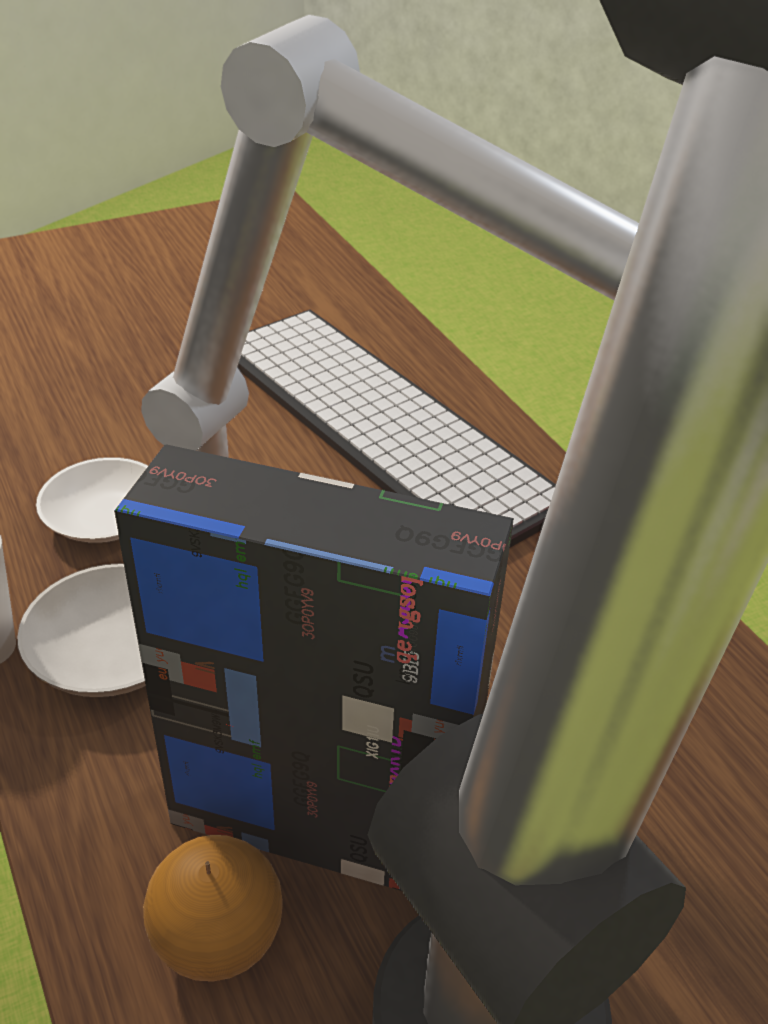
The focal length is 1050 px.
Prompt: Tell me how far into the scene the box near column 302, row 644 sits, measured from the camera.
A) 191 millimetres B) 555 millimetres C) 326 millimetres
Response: B

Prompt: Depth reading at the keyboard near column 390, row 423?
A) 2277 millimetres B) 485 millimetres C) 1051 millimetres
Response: C

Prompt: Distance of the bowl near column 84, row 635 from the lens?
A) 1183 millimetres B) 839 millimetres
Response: B

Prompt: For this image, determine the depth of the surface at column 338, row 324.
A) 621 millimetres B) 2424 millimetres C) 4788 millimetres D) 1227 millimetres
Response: D

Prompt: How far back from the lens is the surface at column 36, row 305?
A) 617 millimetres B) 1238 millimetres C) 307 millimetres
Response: B

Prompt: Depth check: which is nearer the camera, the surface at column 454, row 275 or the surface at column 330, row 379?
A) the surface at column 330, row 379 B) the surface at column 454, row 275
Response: A

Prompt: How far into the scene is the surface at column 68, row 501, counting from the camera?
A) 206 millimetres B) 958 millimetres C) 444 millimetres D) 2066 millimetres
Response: B

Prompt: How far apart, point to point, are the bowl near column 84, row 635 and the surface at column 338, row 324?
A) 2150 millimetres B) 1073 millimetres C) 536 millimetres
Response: C

